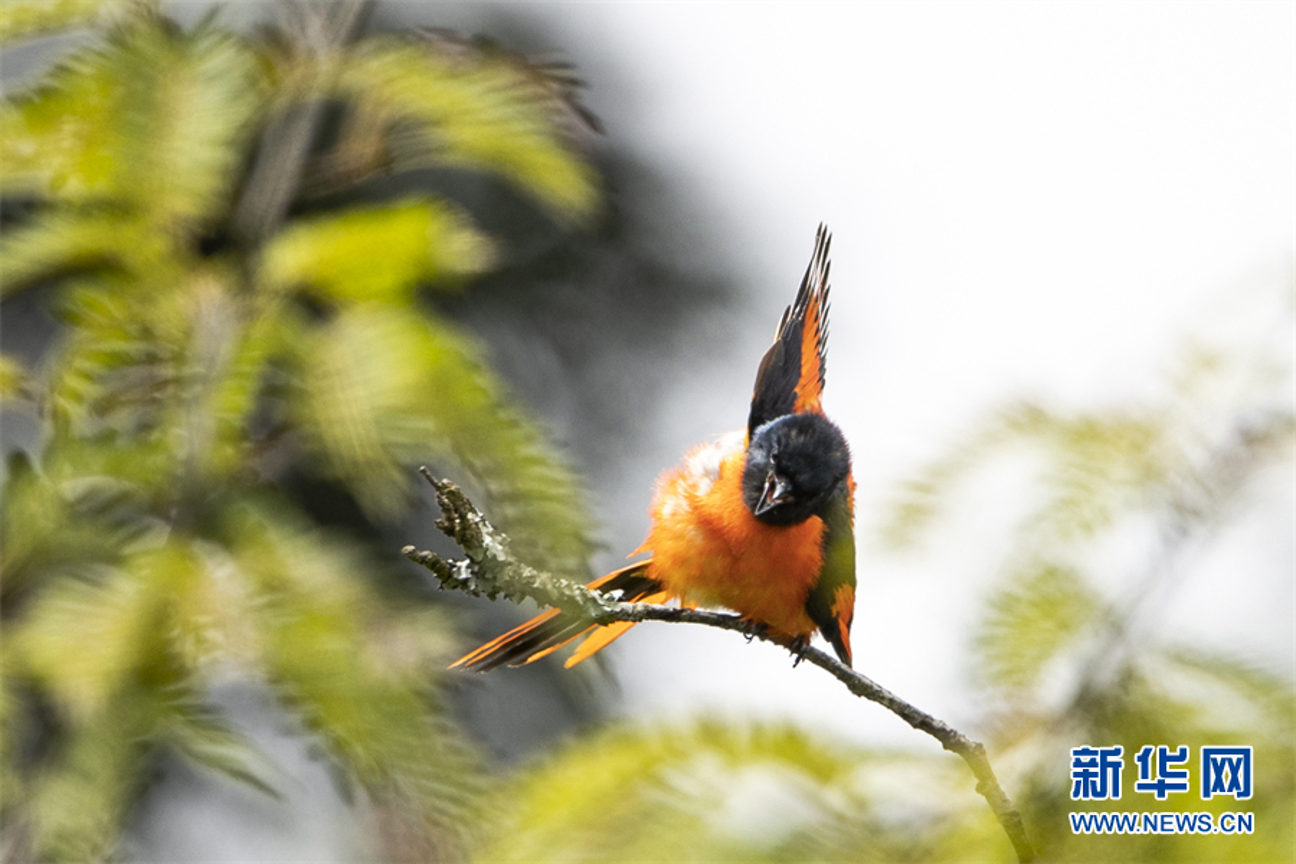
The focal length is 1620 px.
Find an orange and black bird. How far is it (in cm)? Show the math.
Location: (745, 514)
Edges: (576, 661), (827, 229)
Span in the image = √((827 − 576)² + (661 − 229)²) = 500 px
True span ≈ 12.5 cm
Depth = focal length × true span ÷ span in the image = 1620 × 12.5 ÷ 500 = 40.5 cm
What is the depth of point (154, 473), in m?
0.359
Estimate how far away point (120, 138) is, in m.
0.383
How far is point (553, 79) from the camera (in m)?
0.400
